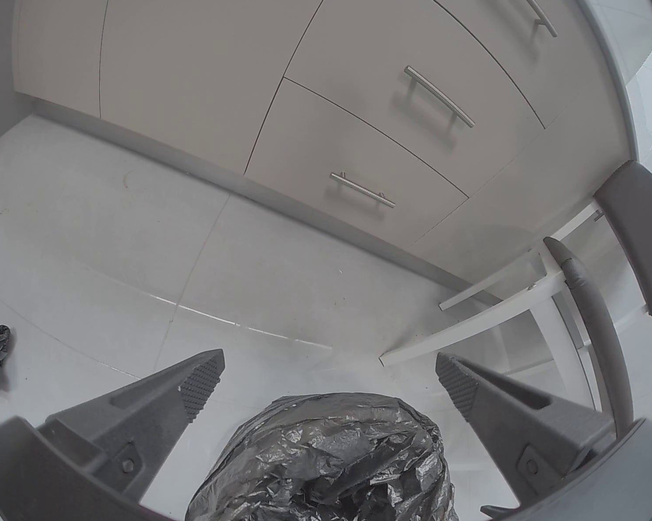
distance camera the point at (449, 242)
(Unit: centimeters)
about 57.6cm

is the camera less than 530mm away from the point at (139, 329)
yes

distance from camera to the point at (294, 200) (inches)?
about 22.3in

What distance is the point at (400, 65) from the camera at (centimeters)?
about 26.1cm

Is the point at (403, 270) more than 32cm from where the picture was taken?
yes

